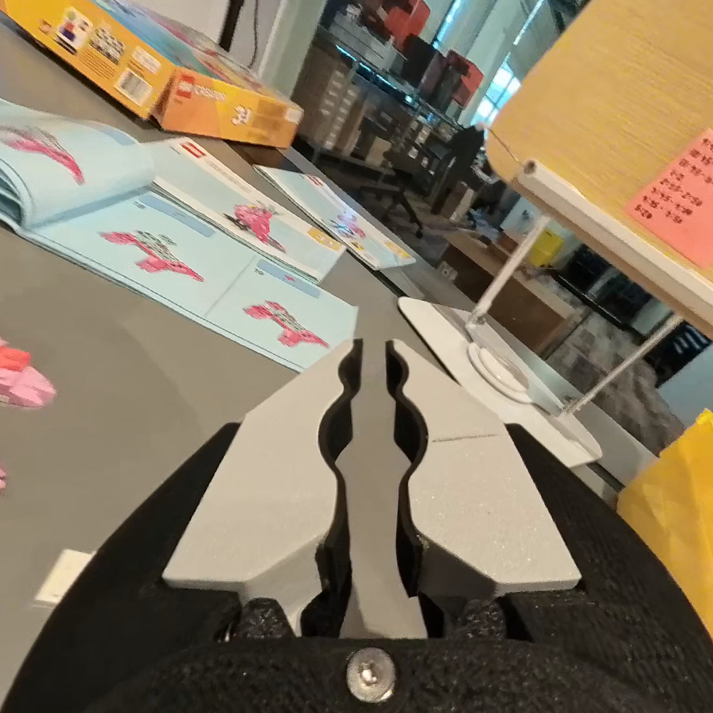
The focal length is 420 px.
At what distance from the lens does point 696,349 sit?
410.2 centimetres

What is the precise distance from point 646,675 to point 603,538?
2.1 cm

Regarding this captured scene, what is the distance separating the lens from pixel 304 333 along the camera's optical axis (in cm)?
30.7

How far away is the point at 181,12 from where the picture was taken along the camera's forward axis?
116.86 inches

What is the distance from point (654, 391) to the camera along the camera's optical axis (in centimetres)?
410.5

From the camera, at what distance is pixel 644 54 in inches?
13.81

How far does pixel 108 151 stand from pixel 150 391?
189 millimetres

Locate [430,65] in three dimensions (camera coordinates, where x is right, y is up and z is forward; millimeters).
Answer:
(726, 2769, 4217)

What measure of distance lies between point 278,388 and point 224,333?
0.049 m

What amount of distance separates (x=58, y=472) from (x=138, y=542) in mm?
113

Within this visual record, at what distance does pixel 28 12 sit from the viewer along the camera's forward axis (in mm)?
446

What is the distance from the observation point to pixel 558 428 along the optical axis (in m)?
0.401

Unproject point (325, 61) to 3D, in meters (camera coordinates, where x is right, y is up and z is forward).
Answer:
(-0.228, 2.274, 3.464)

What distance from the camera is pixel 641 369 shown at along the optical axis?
4570mm

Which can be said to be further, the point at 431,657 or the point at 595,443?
the point at 595,443

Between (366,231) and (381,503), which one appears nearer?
(381,503)

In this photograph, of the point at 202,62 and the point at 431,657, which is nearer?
the point at 431,657
